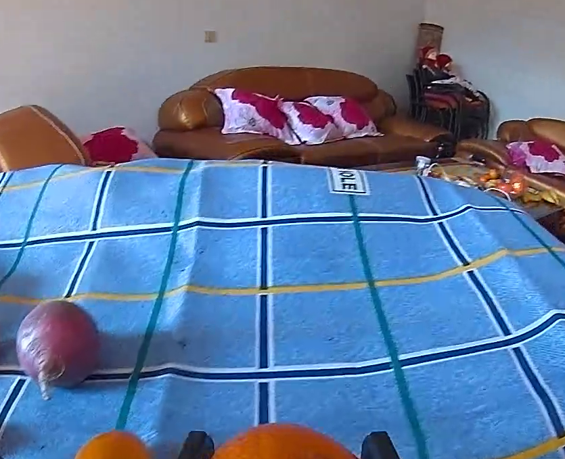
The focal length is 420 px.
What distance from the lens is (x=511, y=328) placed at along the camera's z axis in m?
0.229

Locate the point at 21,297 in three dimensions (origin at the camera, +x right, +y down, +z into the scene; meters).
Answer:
(-0.212, 0.043, 0.288)

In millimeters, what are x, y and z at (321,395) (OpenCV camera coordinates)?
(21, 88, 208)

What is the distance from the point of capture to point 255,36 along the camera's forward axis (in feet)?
9.497

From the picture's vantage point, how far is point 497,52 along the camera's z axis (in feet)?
11.227

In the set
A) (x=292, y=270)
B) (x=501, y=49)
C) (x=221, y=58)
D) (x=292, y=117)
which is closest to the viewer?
(x=292, y=270)

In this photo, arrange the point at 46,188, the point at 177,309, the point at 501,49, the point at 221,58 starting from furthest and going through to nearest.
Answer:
the point at 501,49, the point at 221,58, the point at 46,188, the point at 177,309

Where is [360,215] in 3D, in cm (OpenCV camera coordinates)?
(6.7, -1.3, 35.7)

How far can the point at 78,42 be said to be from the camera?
2.143 metres

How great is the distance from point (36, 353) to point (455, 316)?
254mm

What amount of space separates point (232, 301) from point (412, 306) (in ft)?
0.405

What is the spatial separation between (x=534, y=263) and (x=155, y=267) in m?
0.289

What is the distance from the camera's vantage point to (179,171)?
398 millimetres

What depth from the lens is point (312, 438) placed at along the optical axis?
92mm

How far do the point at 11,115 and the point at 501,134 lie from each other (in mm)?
3517

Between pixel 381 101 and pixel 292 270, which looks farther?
pixel 381 101

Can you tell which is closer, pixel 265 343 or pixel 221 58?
pixel 265 343

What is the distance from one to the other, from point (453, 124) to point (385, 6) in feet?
4.398

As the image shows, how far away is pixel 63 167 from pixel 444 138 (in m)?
3.279

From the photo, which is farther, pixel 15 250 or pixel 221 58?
pixel 221 58

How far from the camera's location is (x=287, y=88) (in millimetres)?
2880

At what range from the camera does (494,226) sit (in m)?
0.320

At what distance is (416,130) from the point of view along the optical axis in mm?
3212
